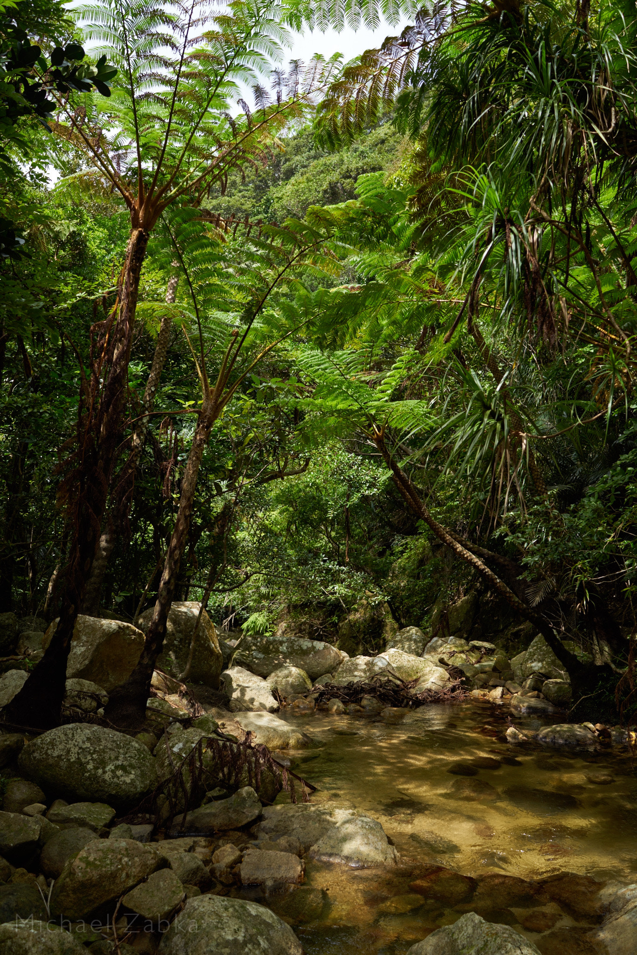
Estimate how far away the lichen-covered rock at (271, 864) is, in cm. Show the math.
Opposite edges: (238, 867), (304, 865)
True size ≈ 33.5 cm
Size in pixels = √((304 - 238)² + (867 - 865)²) = 66 px
Focal length ≈ 590 px
Distance from the camera = focal length × true size / size in pixels = 590 × 33.5 / 66 = 299.5 cm
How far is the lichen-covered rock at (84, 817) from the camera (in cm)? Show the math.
Opposite edges: (49, 809), (110, 822)
True size ≈ 33.9 cm
Size in pixels = √((110 - 49)² + (822 - 809)²) = 62 px
Distance from the camera = focal length × true size / size in pixels = 590 × 33.9 / 62 = 322.6 cm
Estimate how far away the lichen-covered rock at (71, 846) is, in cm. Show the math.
Opposite edges: (42, 873), (88, 828)
True size ≈ 29.7 cm
Size in pixels = √((88 - 42)² + (873 - 828)²) = 64 px
Distance from the camera = focal length × true size / size in pixels = 590 × 29.7 / 64 = 273.8 cm
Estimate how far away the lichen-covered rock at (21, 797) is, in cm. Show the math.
Opposite edges: (3, 796), (45, 796)
True size ≈ 23.4 cm
Size in pixels = 45 - 3 = 42 px
Distance from the camera = focal length × true size / size in pixels = 590 × 23.4 / 42 = 328.7 cm
